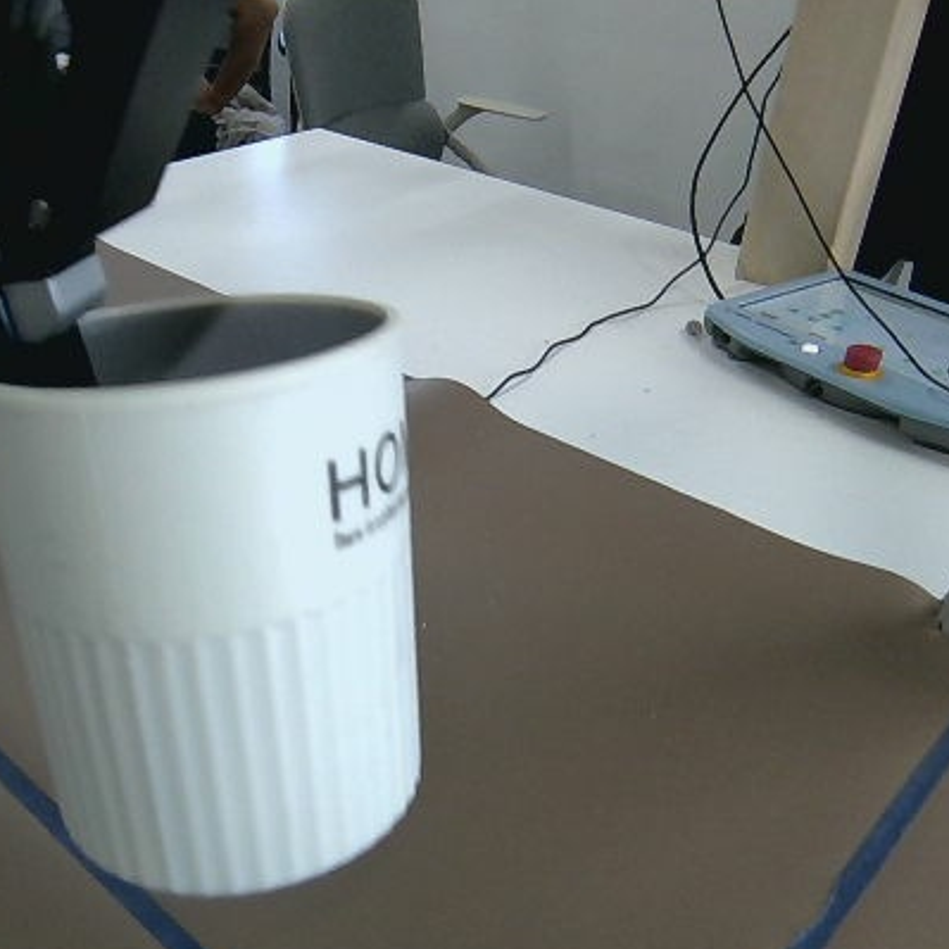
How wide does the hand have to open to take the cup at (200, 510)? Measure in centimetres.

about 7.7 cm

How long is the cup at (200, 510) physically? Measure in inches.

about 5.0 in

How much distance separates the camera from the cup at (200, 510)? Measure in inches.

about 7.4 in

